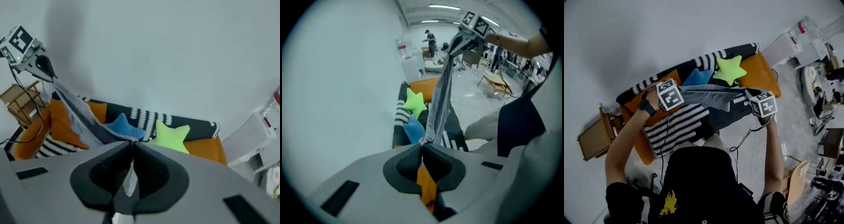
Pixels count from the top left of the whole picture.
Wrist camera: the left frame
Question: Camera-to-spot at pixel (170, 111) range in cm?
Answer: Roughly 75.6 centimeters

Question: Depth to the spot at pixel (140, 17), please. I need it in cm.
Answer: Roughly 31.2 centimeters

Question: Estimate the depth separation of the spot at pixel (159, 142) relative to the spot at pixel (96, 57). I need it in cm.
Answer: Roughly 23.4 centimeters

Question: Which sits further from the lens, the spot at pixel (70, 66) or the spot at pixel (158, 48)?
Answer: The spot at pixel (70, 66)

Question: distance from camera to the spot at pixel (45, 87) in cm?
Answer: Roughly 72.4 centimeters

Question: Please determine how far apart the spot at pixel (158, 48) and the spot at pixel (96, 57) are. I need it in cm.
Answer: Roughly 37.2 centimeters

Question: If you stretched a string from the spot at pixel (70, 66) straight to the spot at pixel (140, 17), how long would it be in cm?
Answer: Roughly 56.8 centimeters

